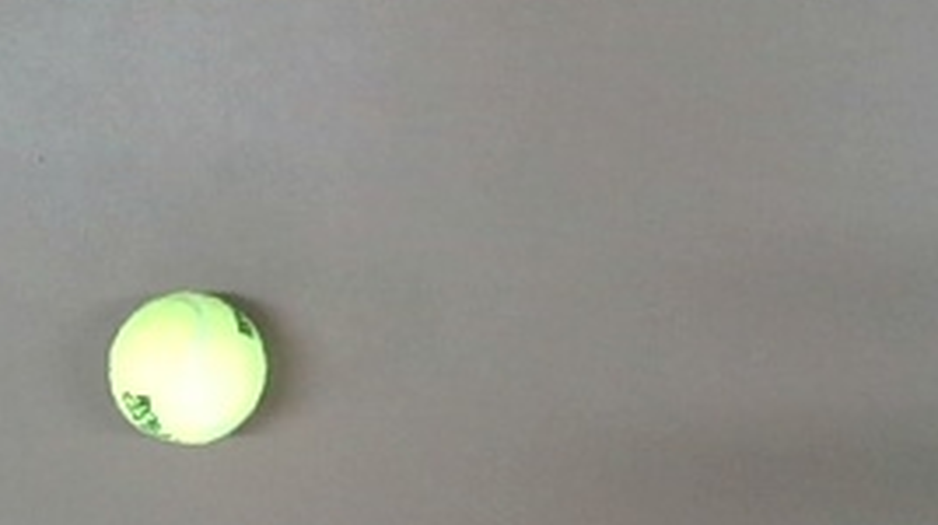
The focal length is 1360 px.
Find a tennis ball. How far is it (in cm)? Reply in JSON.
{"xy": [190, 369], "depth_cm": 59.2}
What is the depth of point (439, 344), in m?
0.65
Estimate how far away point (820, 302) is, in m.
0.65
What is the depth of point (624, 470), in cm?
65.5
